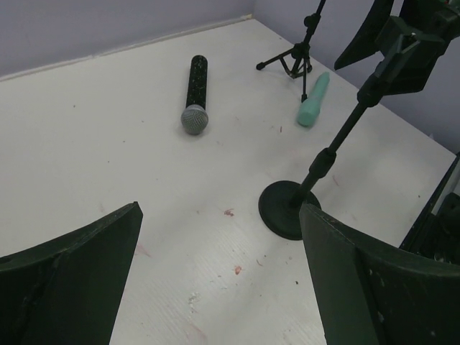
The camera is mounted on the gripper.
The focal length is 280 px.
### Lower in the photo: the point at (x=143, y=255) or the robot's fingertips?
The point at (x=143, y=255)

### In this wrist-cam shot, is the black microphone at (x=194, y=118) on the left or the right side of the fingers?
Left

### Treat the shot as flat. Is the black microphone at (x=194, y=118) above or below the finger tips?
Above

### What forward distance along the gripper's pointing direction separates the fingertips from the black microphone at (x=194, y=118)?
12.8 inches

